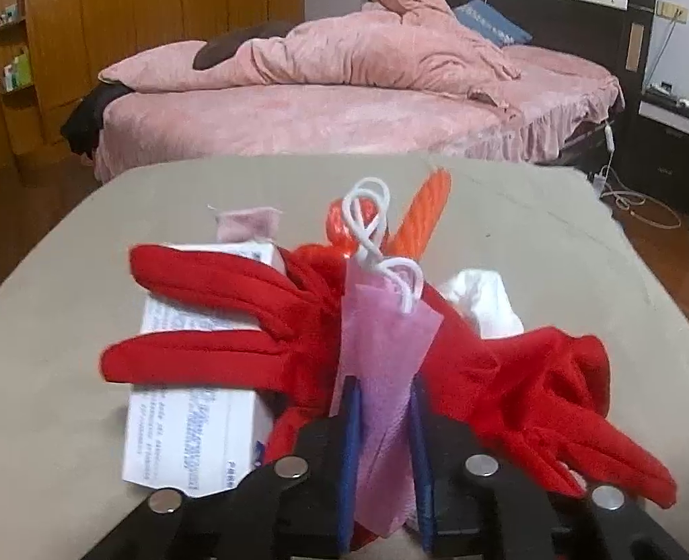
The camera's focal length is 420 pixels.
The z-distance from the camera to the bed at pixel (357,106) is 84.1 cm.
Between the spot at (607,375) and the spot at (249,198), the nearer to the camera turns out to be the spot at (607,375).
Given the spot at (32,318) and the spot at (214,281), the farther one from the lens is the spot at (32,318).
